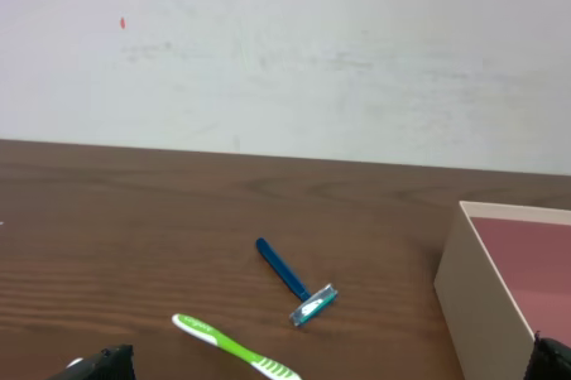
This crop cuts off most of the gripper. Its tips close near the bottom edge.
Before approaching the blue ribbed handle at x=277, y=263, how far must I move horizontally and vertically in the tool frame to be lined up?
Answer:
Left by 4.4 centimeters / down by 13.3 centimeters
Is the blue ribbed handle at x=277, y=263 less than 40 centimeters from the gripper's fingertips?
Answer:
Yes
